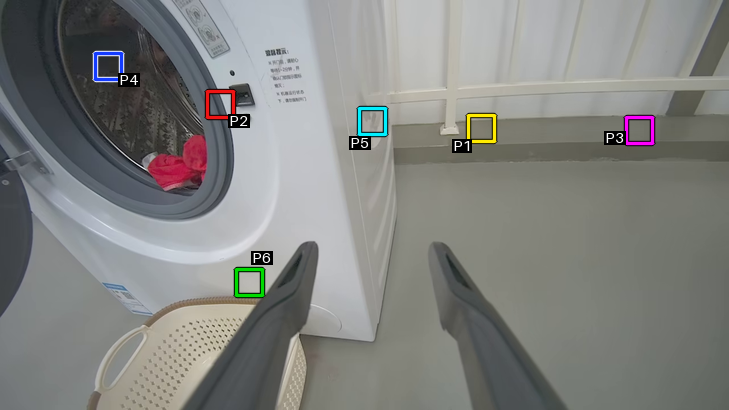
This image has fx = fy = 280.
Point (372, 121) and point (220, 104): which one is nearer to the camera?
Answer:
Of the two, point (372, 121) and point (220, 104), the one nearest the camera is point (220, 104).
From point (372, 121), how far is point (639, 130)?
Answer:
A string stretched from point (372, 121) to point (639, 130) would measure 1162 millimetres.
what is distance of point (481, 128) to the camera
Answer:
Point (481, 128) lies at roughly 1168 millimetres from the camera.
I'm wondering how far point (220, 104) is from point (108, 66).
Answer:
Measured in 3D, the distance from point (108, 66) to point (220, 104) is 469 millimetres.
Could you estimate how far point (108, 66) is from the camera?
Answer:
The photo places point (108, 66) at a depth of 540 millimetres.
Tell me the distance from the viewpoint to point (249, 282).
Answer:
Point (249, 282) is at a depth of 474 millimetres.
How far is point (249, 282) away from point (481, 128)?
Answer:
As the crow flies, point (249, 282) to point (481, 128) is 1104 millimetres.
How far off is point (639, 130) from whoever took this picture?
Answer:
The distance between the lens and point (639, 130) is 990 millimetres.
